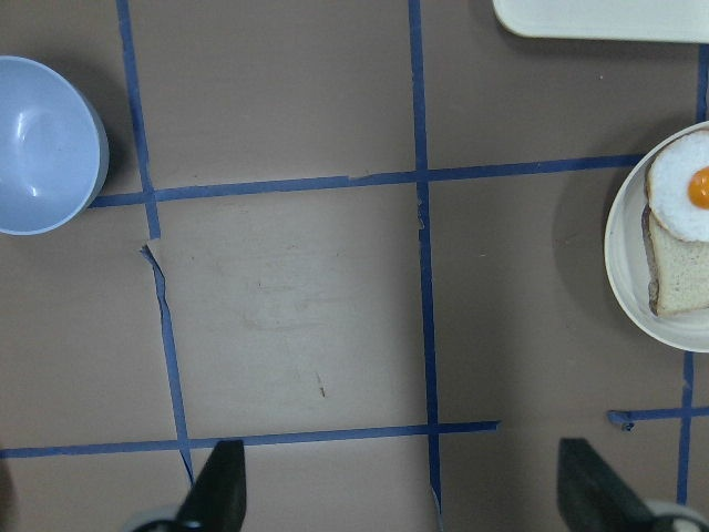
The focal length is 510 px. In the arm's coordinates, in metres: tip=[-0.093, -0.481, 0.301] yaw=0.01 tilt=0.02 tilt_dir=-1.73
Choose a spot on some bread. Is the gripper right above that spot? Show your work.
Bread: at (678, 263)
Going straight down, the gripper lands at: (374, 284)
Error right in the picture: about 0.261 m
Error up in the picture: about 0.017 m
Picture right, in the arm's axes = (cos(yaw), sin(yaw)) = (cos(0.01), sin(0.01)) = (1.000, 0.010)
Picture up, in the arm's axes = (-sin(yaw), cos(yaw)) = (-0.010, 1.000)
Move = error right * picture right + error up * picture up = 0.261 * (1.000, 0.010) + 0.017 * (-0.010, 1.000) = (0.261, 0.020) m
New position = tip + move = (-0.093, -0.481) + (0.261, 0.020) = (0.168, -0.461) m
Length of the move = sqrt(0.261^2 + 0.020^2) = 0.262 m
Lined up (within 0.02 m)? 0.262 >= 0.02, so no
